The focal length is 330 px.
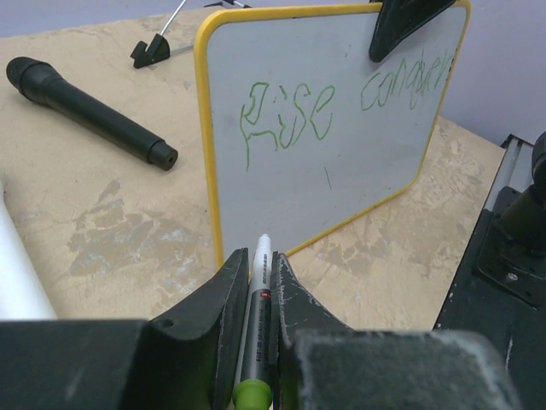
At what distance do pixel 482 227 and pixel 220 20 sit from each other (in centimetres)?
39.5

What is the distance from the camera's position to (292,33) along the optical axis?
20.6 cm

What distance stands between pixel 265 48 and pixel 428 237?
0.294 metres

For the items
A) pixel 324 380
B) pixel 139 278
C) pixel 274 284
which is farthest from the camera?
pixel 139 278

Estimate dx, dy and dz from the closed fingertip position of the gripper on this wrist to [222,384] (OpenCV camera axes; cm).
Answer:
(-0.5, 1.7, -7.2)

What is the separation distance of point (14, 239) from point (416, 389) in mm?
308

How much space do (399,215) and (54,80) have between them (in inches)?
17.24

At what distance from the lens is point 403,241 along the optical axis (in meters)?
0.375

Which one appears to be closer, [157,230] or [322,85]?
[322,85]

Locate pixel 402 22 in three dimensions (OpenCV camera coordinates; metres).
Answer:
(0.094, -0.141, 0.251)

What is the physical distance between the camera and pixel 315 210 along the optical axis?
318 millimetres

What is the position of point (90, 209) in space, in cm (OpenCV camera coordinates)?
(-18.2, 0.2, 31.8)

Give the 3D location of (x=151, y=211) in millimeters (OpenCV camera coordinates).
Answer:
(-127, 4, 332)

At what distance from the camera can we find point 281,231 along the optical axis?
0.979 feet

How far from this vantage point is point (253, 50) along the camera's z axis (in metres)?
0.195

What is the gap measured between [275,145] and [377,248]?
18.2 centimetres

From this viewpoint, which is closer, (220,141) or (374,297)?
(220,141)

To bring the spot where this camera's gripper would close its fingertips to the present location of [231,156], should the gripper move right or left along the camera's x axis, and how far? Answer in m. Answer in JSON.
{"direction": "left", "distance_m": 0.023}

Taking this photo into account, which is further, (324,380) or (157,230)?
(157,230)

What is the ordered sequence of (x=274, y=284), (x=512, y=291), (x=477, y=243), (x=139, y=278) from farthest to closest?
1. (x=477, y=243)
2. (x=512, y=291)
3. (x=139, y=278)
4. (x=274, y=284)

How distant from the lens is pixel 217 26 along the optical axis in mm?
174

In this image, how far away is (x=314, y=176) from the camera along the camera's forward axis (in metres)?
0.292

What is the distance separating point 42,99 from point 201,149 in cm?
19.2

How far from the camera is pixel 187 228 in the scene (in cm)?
32.6

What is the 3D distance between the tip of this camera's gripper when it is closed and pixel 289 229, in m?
0.159

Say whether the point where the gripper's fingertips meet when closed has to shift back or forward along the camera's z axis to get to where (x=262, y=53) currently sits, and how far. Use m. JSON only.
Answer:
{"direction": "forward", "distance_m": 0.051}

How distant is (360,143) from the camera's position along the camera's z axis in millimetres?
312
